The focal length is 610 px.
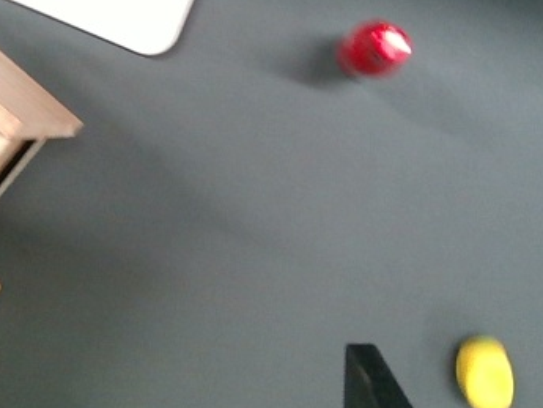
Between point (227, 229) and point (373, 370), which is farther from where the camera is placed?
point (227, 229)

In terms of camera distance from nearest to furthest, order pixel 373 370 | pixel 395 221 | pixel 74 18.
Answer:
pixel 373 370 < pixel 74 18 < pixel 395 221

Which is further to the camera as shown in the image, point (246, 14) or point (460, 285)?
point (460, 285)

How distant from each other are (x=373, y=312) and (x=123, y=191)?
1.044ft

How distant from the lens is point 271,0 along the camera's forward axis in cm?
65.9

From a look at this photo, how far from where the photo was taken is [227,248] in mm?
706

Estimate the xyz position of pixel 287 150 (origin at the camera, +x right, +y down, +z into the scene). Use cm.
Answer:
(1.7, -6.1, 68.9)

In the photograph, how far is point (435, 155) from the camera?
69.5 cm

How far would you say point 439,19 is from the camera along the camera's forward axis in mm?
671

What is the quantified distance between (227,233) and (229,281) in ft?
0.182

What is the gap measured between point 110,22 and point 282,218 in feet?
0.967

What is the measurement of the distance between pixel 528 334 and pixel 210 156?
409 millimetres

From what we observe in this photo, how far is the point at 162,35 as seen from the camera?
2.158ft

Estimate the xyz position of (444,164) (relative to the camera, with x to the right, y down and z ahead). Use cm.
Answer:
(19.0, -4.5, 69.7)

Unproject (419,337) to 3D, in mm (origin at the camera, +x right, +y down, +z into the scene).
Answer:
(165, 150, 730)

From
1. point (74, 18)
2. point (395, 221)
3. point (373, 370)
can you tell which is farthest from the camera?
point (395, 221)

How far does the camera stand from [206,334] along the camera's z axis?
28.48 inches

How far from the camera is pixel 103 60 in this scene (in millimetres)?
664

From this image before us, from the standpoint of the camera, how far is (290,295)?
0.718 meters

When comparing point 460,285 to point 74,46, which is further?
point 460,285

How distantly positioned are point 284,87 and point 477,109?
0.213 m

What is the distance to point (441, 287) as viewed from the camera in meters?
0.720

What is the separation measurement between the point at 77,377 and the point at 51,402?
48 millimetres
